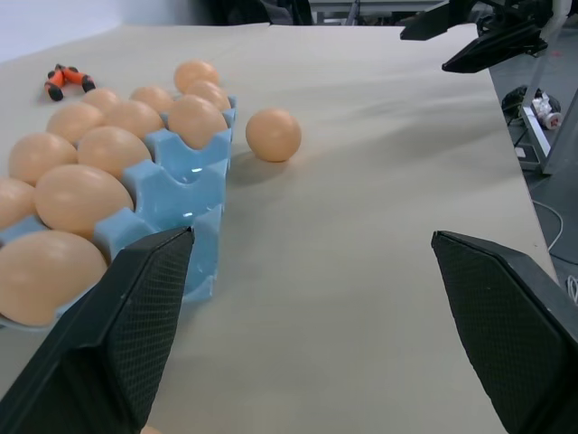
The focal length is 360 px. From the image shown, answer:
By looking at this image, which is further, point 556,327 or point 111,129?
point 111,129

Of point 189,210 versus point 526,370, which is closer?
point 526,370

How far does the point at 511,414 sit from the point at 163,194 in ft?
0.590

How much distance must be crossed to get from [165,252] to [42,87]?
0.567m

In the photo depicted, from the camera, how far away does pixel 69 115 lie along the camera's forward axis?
25.3cm

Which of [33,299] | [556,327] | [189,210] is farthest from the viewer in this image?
[189,210]

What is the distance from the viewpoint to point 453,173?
28.2 centimetres

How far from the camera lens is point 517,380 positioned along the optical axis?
6.6 cm

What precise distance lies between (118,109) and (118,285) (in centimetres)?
22.4

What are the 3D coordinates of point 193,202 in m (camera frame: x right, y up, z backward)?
(-0.054, 0.009, -0.204)

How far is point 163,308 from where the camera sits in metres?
0.078

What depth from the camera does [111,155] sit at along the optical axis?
20.5 cm

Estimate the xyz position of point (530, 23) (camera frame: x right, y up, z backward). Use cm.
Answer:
(20.6, 16.6, -29.9)

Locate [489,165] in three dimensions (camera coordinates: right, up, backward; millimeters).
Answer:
(163, 42, -287)

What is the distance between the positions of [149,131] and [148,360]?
209mm

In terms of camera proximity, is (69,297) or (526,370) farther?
(69,297)

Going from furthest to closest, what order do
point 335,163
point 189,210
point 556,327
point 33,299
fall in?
point 335,163 > point 189,210 > point 33,299 > point 556,327

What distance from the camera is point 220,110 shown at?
0.288 metres

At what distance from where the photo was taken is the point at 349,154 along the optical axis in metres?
0.312

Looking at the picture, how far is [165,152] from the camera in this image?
0.233 meters

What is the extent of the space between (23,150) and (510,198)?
1.054 feet

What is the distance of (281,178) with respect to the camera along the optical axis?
291 mm
